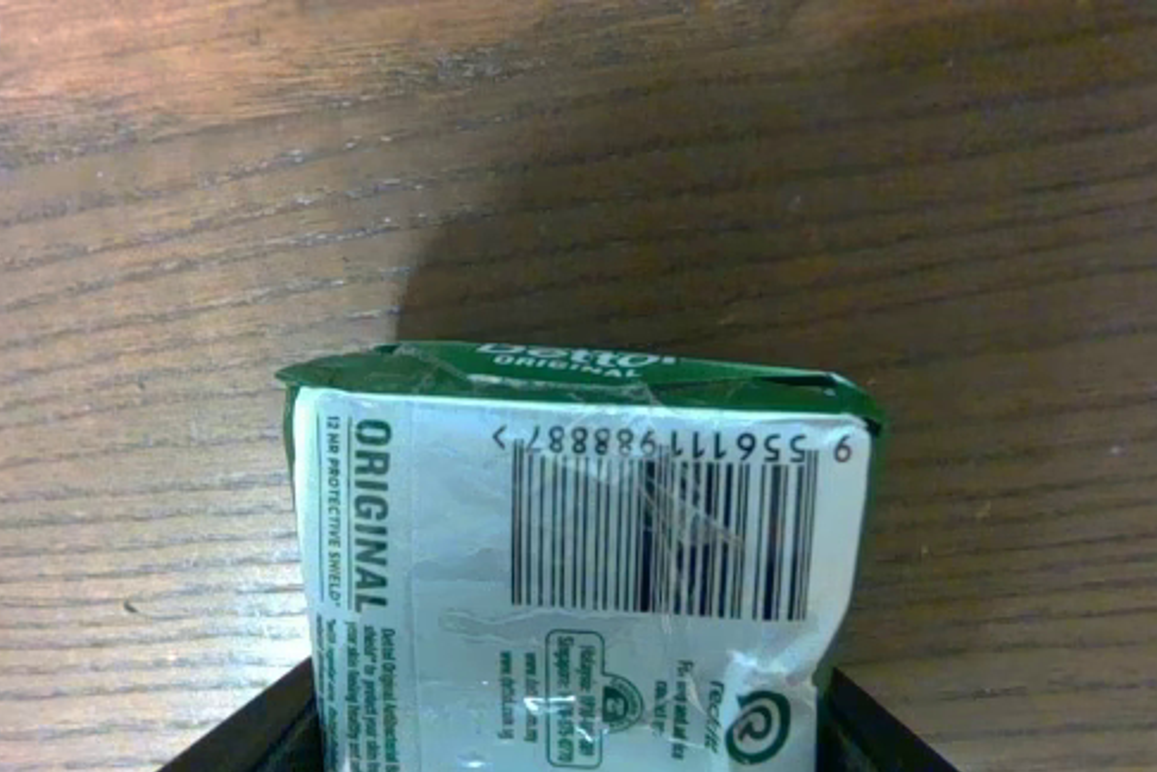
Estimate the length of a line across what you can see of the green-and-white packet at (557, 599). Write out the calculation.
True span: about 4.7 cm
Opposite edges: (308, 599), (848, 599)
Span in pixels = 848 - 308 = 540 px
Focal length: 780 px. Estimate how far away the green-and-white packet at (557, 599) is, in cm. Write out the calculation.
Distance from the camera = focal length * true span / span in pixels = 780 * 4.7 / 540 = 6.8 cm
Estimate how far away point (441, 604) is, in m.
0.07
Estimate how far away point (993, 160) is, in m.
0.09
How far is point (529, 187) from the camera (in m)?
0.09
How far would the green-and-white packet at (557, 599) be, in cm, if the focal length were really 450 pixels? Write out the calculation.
Distance from the camera = focal length * true span / span in pixels = 450 * 4.7 / 540 = 3.9 cm
